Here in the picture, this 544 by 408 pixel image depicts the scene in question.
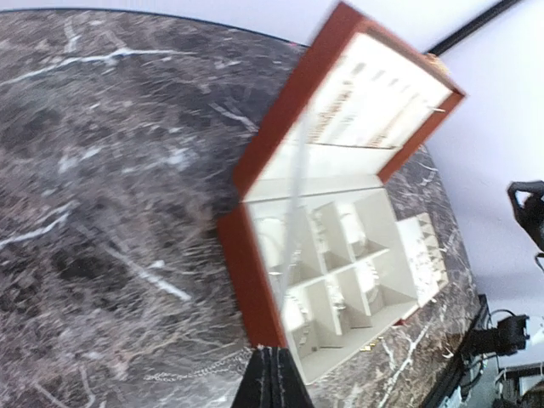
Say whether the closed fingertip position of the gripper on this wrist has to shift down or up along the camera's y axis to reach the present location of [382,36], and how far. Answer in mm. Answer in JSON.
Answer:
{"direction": "up", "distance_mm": 164}

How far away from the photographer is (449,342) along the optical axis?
474mm

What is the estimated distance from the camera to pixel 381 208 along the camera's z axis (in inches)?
14.99

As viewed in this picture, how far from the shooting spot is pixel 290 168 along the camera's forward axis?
0.897 ft

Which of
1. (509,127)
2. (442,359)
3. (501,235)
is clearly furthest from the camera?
(501,235)

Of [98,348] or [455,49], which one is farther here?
[455,49]

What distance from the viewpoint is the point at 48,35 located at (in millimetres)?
241

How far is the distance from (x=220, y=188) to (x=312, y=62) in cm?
17.8

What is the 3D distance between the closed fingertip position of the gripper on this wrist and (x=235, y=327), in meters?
0.184

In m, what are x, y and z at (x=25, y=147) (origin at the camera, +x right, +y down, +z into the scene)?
(-0.221, -0.053, 0.202)

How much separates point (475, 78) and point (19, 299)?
1.016 metres

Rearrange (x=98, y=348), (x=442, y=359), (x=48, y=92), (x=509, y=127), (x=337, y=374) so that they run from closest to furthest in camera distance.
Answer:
1. (x=98, y=348)
2. (x=48, y=92)
3. (x=337, y=374)
4. (x=442, y=359)
5. (x=509, y=127)

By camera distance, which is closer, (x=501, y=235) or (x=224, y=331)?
(x=224, y=331)

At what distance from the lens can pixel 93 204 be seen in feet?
0.749

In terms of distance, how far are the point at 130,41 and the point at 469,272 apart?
887 millimetres

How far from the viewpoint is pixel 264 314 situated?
23.8cm

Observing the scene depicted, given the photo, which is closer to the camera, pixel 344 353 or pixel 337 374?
pixel 344 353

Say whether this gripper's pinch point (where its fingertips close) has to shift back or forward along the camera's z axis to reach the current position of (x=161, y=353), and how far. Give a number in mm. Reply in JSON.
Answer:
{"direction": "forward", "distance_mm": 124}

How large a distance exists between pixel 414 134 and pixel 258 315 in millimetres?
282

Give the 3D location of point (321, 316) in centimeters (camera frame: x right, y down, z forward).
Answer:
(6.2, 12.1, 29.8)

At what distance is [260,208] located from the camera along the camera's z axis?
266mm

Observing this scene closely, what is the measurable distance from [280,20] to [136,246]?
18.82 inches

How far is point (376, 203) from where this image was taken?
1.265 ft

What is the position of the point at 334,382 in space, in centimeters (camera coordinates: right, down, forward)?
(8.3, 21.1, 29.9)

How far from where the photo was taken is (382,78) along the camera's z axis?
0.209 m

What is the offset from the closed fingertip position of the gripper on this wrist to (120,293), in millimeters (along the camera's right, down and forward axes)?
(-123, 20, 124)

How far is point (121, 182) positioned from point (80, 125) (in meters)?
0.076
